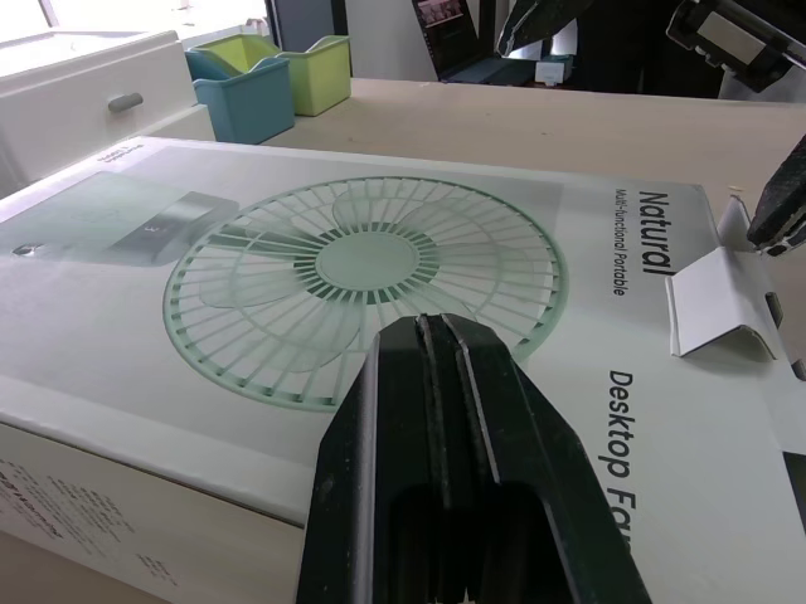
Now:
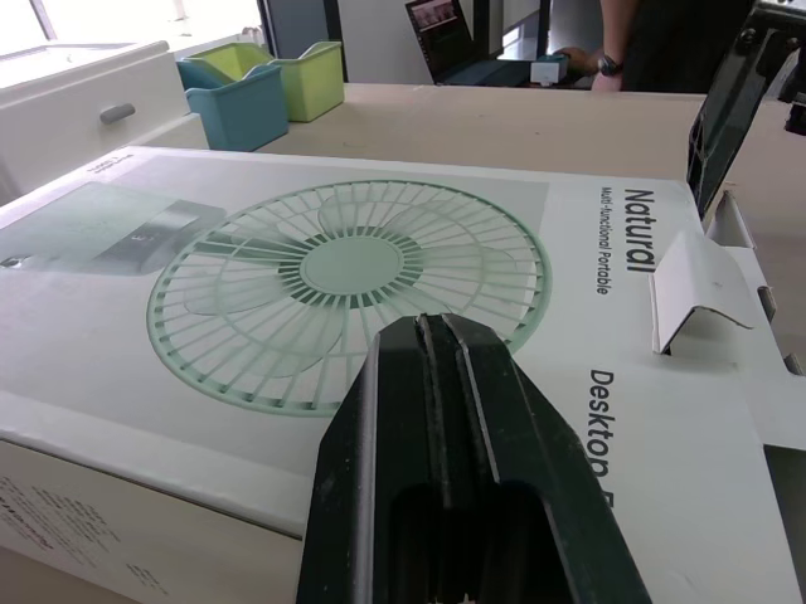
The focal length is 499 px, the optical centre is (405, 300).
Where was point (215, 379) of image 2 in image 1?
[234, 373]
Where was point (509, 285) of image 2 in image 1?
[526, 284]
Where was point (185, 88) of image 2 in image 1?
[193, 79]
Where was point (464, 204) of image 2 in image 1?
[478, 202]
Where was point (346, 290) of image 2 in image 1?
[363, 285]
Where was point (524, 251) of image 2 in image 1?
[540, 250]
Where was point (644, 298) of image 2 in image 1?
[660, 301]
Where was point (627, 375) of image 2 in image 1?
[646, 377]
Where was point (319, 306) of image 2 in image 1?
[335, 301]
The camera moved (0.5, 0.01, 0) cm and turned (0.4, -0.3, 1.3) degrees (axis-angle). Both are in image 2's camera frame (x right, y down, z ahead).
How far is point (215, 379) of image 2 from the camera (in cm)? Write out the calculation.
In image 1: (234, 373)
Lens distortion: small
Without the rotation = (234, 373) rotated by (-0.4, 0.3, -1.3) degrees = (238, 380)
Disparity in x = 238 - 215 = 23 px
Pixels from centre = 238 - 405 = -167 px
Depth = (focal length * move right - pixels from centre * move ahead) / disparity = (499 * 0.5 - (-167) * 0) / 23 = (249.5 - 0) / 23 = 249.5 / 23 = 10.8 cm
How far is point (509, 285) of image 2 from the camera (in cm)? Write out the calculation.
In image 1: (526, 284)
Lens distortion: small
Without the rotation = (526, 284) rotated by (-0.4, 0.3, -1.3) degrees = (528, 285)
Disparity in x = 528 - 509 = 19 px
Pixels from centre = 528 - 405 = 123 px
Depth = (focal length * move right - pixels from centre * move ahead) / disparity = (499 * 0.5 - 123 * 0) / 19 = (249.5 - 0) / 19 = 249.5 / 19 = 13.1 cm
